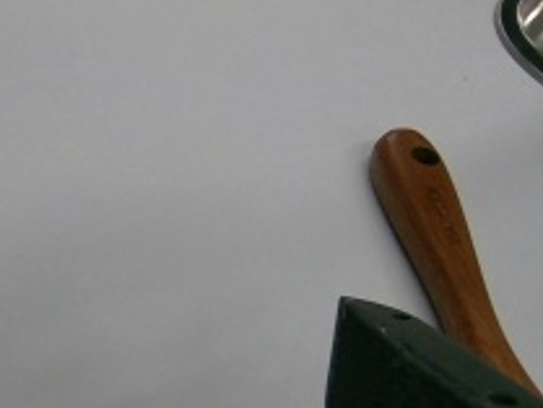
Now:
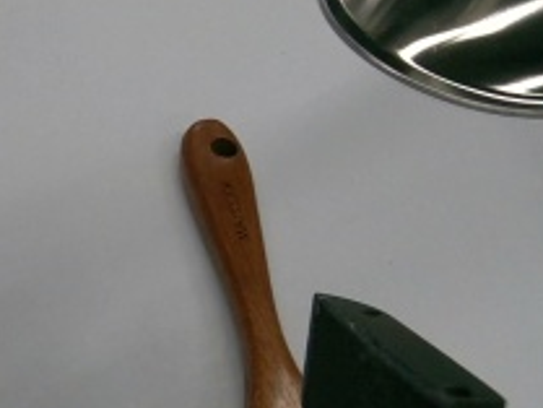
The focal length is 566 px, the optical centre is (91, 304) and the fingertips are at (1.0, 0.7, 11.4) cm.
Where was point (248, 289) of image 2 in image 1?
[466, 292]
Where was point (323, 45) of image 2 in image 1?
[503, 72]
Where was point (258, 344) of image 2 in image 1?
[483, 346]
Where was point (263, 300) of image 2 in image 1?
[484, 303]
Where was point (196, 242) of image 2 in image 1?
[394, 245]
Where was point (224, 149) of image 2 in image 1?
[425, 157]
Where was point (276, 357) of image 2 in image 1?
[506, 360]
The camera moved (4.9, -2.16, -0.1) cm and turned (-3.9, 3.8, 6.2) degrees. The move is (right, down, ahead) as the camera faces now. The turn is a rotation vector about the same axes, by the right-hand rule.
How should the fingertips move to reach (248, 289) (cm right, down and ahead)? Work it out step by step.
Match in image 1: (466, 292)
Lens distortion: small
With the camera's turn undone = (466, 292) rotated by (3.9, -3.8, -6.2) degrees = (411, 218)
Disparity in x = 411 - 248 = 163 px
Pixels from centre = 411 - 91 = 320 px
Depth = (focal length * move right - pixels from centre * move ahead) / disparity = (566 * 4.9 - 320 * (-0.1)) / 163 = (2773.4 - (-32)) / 163 = 2805.4 / 163 = 17.2 cm
Right of the camera = (x - centre x) * depth / focal length = (248 - 91) * 17.2 / 566 = 4.8 cm
Down from the camera = (y - centre y) * depth / focal length = (289 - 304) * 17.2 / 566 = -0.5 cm
Offset = (right, down, depth) - fingertips = (4.8, -0.5, 17.2) - (1.0, 0.7, 11.4) = (3.8, -1.2, 5.8) cm
Between the fingers? no
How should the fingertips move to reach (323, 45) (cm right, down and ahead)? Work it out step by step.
Match in image 1: (503, 72)
Lens distortion: small
With the camera's turn undone = (503, 72) rotated by (3.9, -3.8, -6.2) degrees = (432, -4)
Disparity in x = 432 - 323 = 109 px
Pixels from centre = 432 - 91 = 341 px
Depth = (focal length * move right - pixels from centre * move ahead) / disparity = (566 * 4.9 - 341 * (-0.1)) / 109 = (2773.4 - (-34.1)) / 109 = 2807.5 / 109 = 25.8 cm
Right of the camera: about 10.6 cm
Down from the camera: about -11.9 cm
Offset = (right, down, depth) - fingertips = (10.6, -11.9, 25.8) - (1.0, 0.7, 11.4) = (9.6, -12.6, 14.4) cm
Between the fingers? no
